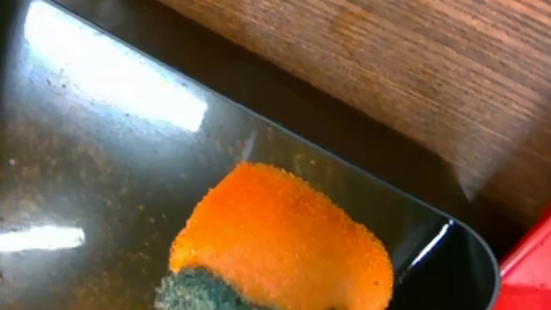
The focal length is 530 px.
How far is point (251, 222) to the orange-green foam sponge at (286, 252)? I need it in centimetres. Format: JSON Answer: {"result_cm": 0.7}
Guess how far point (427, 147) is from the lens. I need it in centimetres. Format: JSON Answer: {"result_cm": 16.7}
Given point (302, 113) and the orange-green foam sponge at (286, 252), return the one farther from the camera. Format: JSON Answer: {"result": "point (302, 113)"}
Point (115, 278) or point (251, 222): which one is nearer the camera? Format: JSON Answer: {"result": "point (251, 222)"}
